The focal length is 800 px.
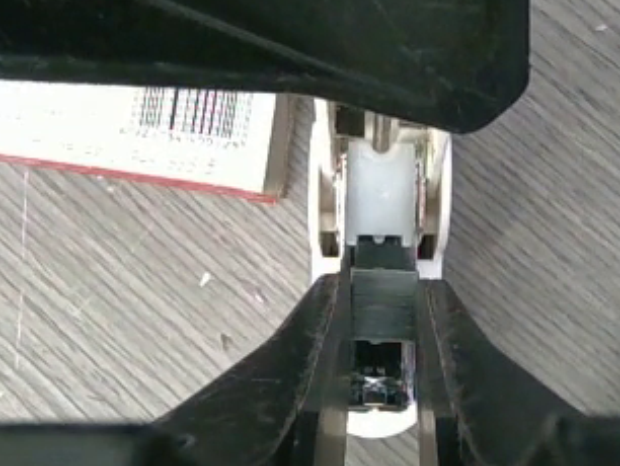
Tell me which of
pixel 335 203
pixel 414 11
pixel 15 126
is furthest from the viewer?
pixel 15 126

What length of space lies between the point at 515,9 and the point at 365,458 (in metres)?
0.12

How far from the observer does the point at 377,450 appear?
0.587 feet

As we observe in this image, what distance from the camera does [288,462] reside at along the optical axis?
0.221ft

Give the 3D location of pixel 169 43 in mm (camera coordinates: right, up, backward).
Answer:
(-14, 19, -80)

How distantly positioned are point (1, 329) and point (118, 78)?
13.8cm

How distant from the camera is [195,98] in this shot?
0.17 meters

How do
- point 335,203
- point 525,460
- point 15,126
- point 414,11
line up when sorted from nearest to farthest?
point 525,460
point 414,11
point 335,203
point 15,126

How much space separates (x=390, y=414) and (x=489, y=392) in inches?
2.97

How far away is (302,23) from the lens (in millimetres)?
86

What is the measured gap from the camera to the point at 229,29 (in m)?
0.08

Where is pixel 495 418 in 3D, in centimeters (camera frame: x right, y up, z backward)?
(1.9, -1.9, -8.1)

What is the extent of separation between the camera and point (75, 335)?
0.634 feet

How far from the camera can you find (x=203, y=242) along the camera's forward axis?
0.607 ft

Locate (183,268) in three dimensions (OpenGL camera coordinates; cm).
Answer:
(-2.8, -0.8, -18.6)

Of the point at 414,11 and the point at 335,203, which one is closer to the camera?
the point at 414,11

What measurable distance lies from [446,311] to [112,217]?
0.10m

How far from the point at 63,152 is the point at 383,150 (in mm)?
70

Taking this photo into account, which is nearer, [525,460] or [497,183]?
[525,460]

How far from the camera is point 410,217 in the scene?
147 millimetres

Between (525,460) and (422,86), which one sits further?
(422,86)

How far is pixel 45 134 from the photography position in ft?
0.57

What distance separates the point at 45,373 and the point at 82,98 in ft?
0.22
